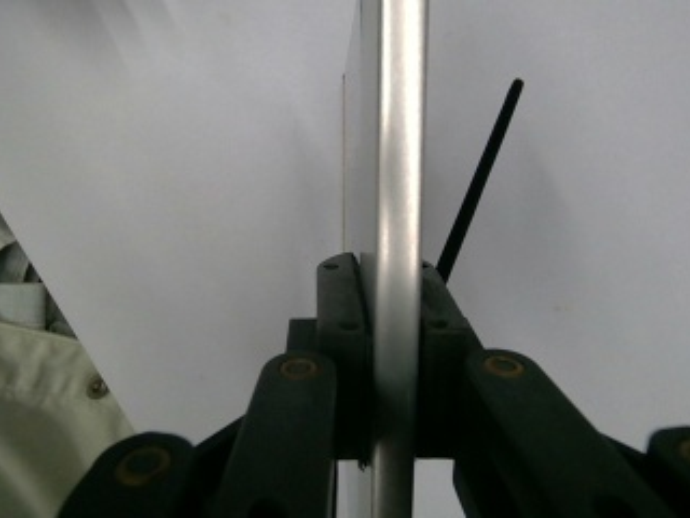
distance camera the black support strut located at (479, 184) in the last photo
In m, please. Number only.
0.262
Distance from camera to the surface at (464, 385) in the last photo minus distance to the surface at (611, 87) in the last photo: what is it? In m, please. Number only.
-0.184
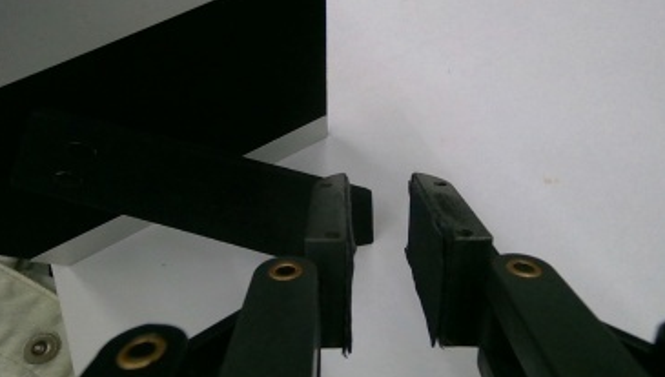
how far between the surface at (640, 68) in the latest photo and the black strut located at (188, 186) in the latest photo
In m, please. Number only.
0.275
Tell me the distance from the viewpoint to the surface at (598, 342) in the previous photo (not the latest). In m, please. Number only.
0.275
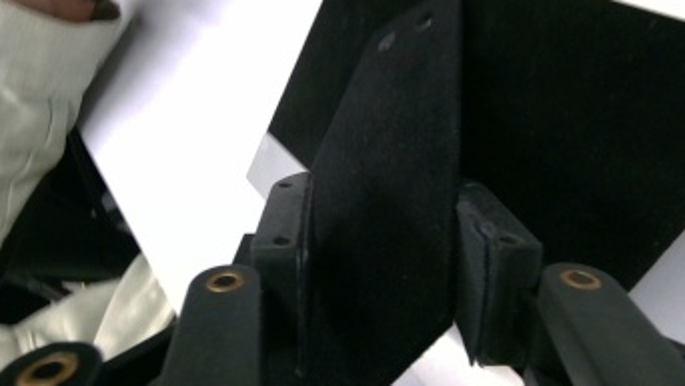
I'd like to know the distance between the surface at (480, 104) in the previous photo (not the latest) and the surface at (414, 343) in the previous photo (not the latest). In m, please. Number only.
0.144
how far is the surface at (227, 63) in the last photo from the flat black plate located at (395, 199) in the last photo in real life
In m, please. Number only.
0.196
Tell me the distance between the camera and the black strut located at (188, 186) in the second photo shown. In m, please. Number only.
0.146
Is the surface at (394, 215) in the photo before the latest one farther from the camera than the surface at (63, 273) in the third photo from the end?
No
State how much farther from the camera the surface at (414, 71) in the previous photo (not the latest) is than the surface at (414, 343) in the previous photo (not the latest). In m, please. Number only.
0.066
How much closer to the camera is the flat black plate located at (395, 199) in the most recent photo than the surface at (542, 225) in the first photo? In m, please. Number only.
0.164
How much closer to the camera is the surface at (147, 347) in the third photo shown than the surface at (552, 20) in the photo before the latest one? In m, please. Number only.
0.197
